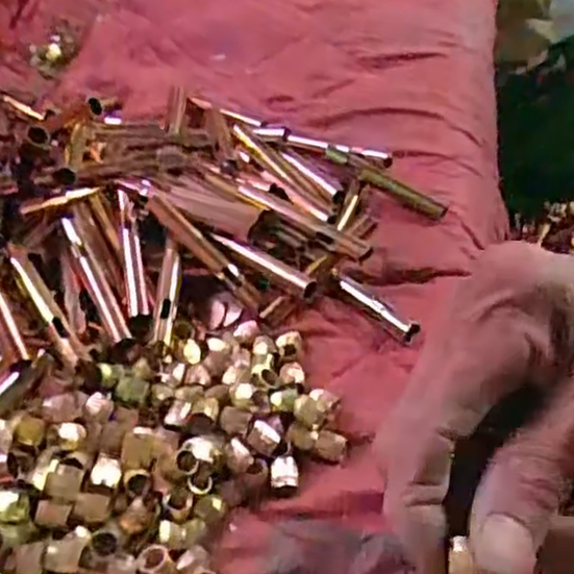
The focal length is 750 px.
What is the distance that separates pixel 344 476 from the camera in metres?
0.33

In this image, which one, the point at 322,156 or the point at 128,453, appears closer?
the point at 128,453

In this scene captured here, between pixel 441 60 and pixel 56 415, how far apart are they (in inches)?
15.60

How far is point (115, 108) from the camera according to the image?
0.56 meters

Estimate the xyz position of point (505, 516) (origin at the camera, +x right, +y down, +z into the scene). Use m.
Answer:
(0.060, 0.063, 0.204)

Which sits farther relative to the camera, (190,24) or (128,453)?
(190,24)

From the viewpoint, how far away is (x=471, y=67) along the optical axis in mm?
581

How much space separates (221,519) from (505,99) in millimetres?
745

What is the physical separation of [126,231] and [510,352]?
0.24 meters

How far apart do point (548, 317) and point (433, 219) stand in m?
0.24

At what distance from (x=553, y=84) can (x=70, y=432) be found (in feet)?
2.52

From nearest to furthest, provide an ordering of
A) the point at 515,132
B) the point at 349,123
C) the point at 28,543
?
the point at 28,543, the point at 349,123, the point at 515,132

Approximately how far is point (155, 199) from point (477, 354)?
23.9 cm

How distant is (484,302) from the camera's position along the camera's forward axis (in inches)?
8.42

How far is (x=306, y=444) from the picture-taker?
33.3cm

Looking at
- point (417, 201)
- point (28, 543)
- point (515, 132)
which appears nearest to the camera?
point (28, 543)

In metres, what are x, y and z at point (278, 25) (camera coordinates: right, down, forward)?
(-0.007, -0.212, 0.619)

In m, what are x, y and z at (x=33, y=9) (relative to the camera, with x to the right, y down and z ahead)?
(-0.225, -0.247, 0.685)

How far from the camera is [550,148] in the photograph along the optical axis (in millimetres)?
980

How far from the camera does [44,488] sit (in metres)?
0.30

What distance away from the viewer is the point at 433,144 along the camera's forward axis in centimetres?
49.9

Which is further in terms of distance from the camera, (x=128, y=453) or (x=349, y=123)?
(x=349, y=123)

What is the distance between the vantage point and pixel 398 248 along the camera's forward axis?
1.407ft
